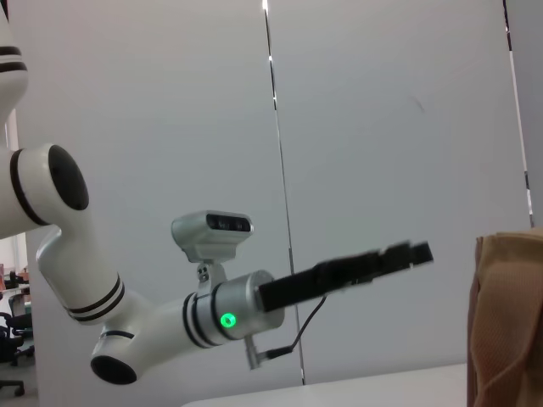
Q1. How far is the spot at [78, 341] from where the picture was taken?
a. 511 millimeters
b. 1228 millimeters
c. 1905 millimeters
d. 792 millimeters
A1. d. 792 millimeters

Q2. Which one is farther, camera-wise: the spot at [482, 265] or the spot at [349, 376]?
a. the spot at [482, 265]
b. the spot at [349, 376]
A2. b. the spot at [349, 376]

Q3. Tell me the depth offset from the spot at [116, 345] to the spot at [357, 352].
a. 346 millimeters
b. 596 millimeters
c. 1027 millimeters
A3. a. 346 millimeters

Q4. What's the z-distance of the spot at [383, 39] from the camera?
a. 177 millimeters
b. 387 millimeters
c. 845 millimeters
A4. c. 845 millimeters

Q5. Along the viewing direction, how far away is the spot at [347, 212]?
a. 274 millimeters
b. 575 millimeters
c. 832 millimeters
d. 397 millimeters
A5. c. 832 millimeters

